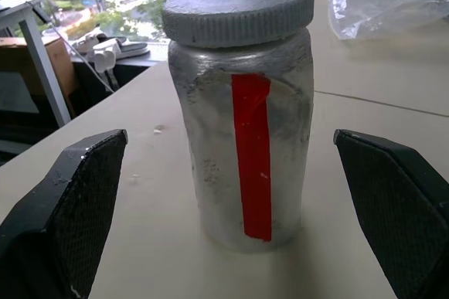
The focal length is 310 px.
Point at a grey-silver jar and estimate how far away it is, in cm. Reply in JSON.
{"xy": [242, 62], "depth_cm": 8.7}
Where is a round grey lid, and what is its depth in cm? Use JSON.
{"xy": [245, 11], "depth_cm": 8.1}
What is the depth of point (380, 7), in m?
0.298
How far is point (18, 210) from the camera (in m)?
0.060
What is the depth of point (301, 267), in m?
0.123
